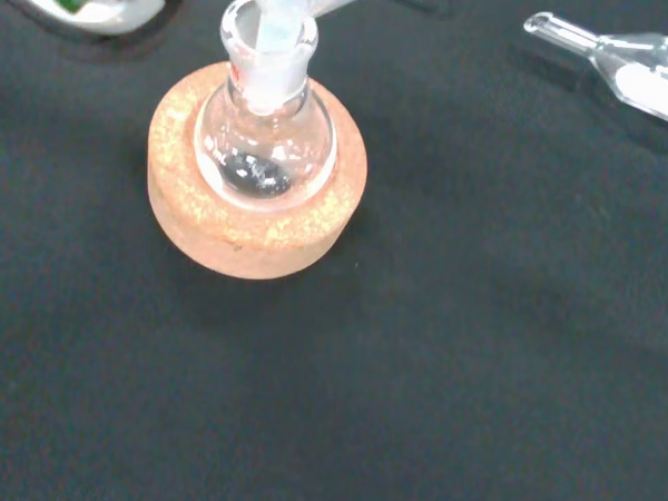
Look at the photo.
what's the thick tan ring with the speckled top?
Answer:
it's a cork ring used as a stand.
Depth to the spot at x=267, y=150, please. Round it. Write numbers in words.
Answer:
twenty-three centimetres
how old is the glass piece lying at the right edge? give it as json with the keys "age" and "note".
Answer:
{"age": null, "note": "can't tell from the photo"}
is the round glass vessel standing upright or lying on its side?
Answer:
it's standing upright.
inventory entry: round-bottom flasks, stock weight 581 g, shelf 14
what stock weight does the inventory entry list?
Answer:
the entry lists a stock weight of 581 g.
